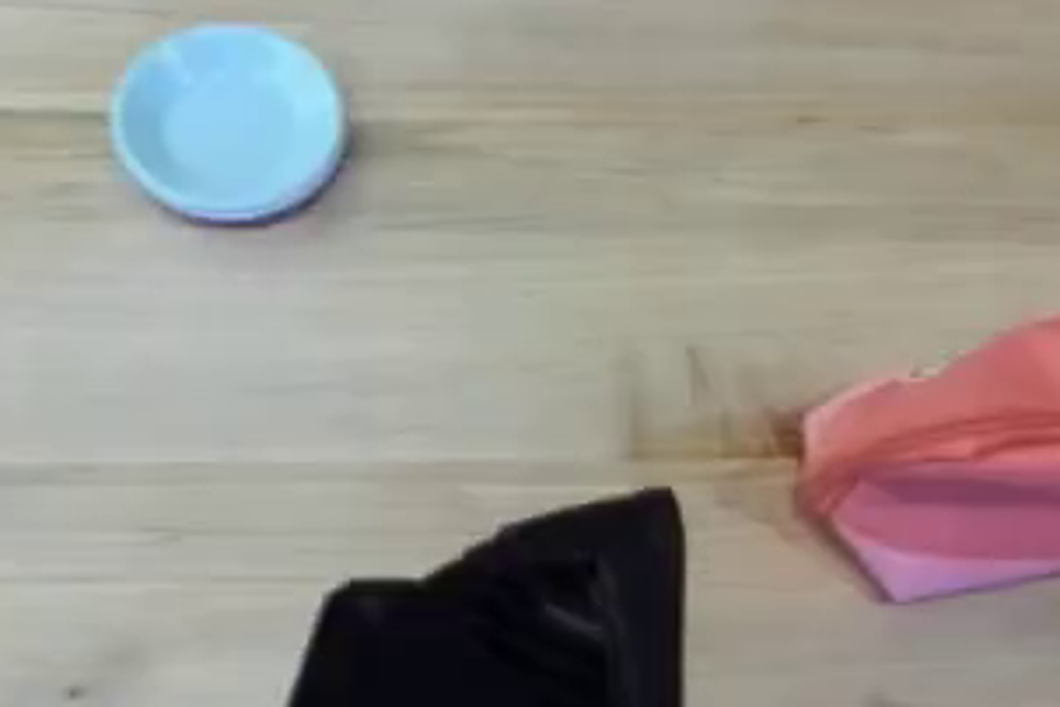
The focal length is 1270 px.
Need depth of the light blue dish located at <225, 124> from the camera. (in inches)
I'd say 18.3 inches.
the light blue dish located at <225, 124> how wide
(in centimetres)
Roughly 8.2 centimetres.
